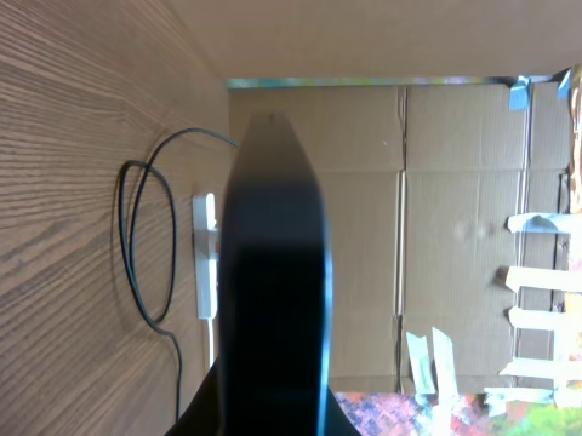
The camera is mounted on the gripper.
Does the camera see point (x=472, y=325) at a greater distance than point (x=247, y=36)? Write 1 for yes and 0 for no.
Answer:
1
the depth at point (x=360, y=99), in millimetres?
Answer:
About 1002 millimetres.
Depth check: which is nearer the camera, point (x=166, y=320) or point (x=68, y=187)?
Answer:
Point (x=68, y=187).
So how far away from us is point (x=326, y=286) in this picture, in millimetres?
Answer:
About 58 millimetres.
Distance of point (x=188, y=102) from the lens, in millimetres?
Answer:
About 602 millimetres.
Estimate, in the real 3D scene, the distance from point (x=68, y=187) to point (x=472, y=325). Report lengths in millimetres.
Answer:
About 1069 millimetres.
